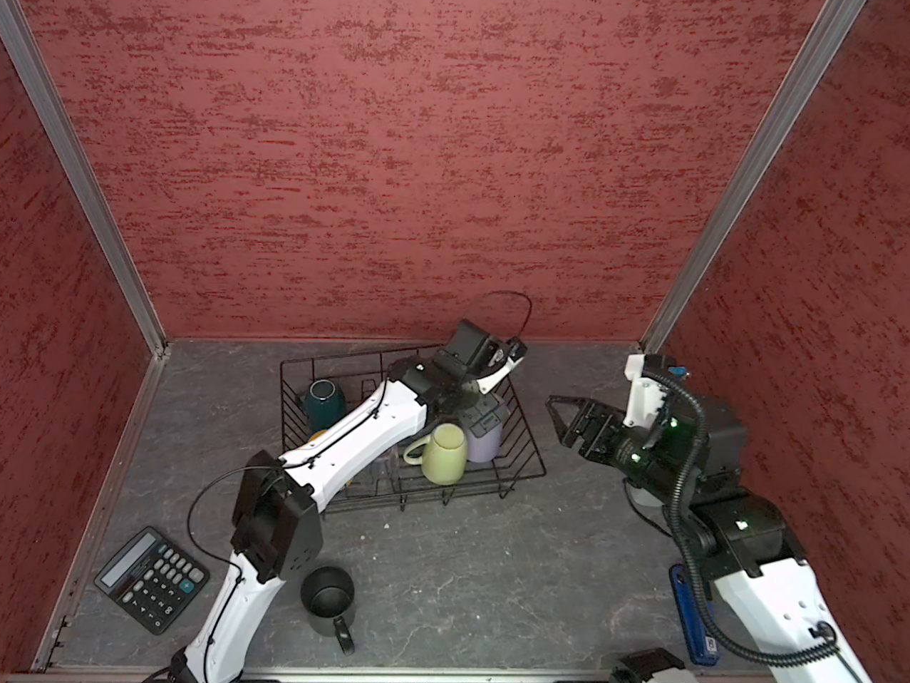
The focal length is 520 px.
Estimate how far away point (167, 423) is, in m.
1.09
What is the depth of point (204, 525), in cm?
94.0
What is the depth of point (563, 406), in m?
1.13
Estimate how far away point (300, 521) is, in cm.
51.6
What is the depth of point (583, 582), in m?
0.88
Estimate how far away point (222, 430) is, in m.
1.07
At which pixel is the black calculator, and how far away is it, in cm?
(154, 579), 85.3 cm
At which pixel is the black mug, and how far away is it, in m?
(328, 592), 0.852 m
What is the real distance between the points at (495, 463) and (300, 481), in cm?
56.4
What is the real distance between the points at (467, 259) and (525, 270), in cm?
13.1
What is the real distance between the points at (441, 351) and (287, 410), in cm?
40.5
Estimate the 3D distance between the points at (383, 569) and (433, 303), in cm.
59.6
